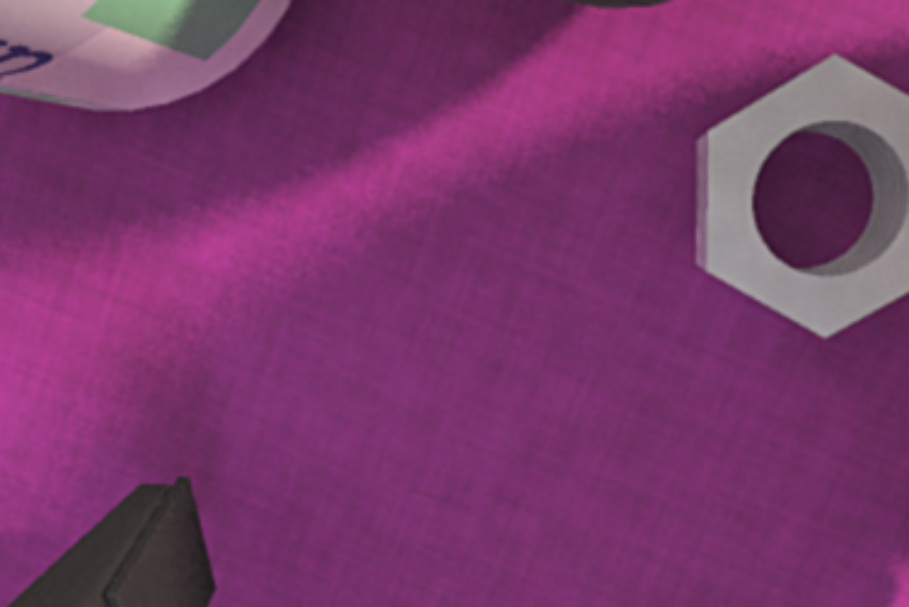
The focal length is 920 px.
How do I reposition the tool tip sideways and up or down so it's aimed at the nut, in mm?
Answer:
right by 36 mm / up by 40 mm
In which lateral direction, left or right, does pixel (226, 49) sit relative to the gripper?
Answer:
left
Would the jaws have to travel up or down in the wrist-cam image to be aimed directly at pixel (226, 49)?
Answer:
up
